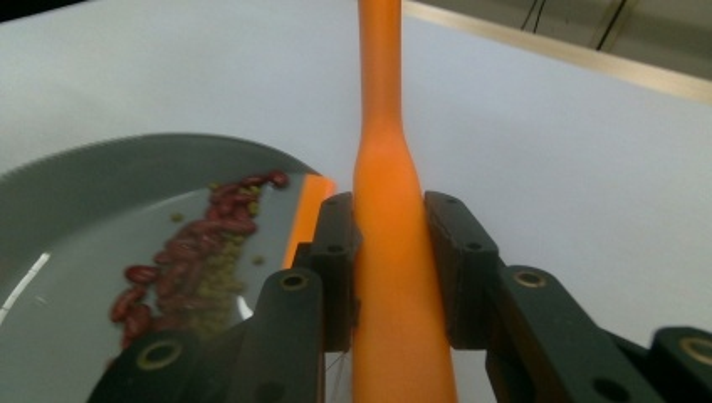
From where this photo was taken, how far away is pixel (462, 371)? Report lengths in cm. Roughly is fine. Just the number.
14
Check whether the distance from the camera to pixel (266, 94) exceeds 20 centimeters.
Yes
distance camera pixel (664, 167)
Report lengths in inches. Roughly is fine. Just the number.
9
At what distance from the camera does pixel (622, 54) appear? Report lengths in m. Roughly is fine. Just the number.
1.19
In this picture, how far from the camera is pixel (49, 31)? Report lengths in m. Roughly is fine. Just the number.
0.34
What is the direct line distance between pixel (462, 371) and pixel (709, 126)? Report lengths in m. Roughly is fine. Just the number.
0.27
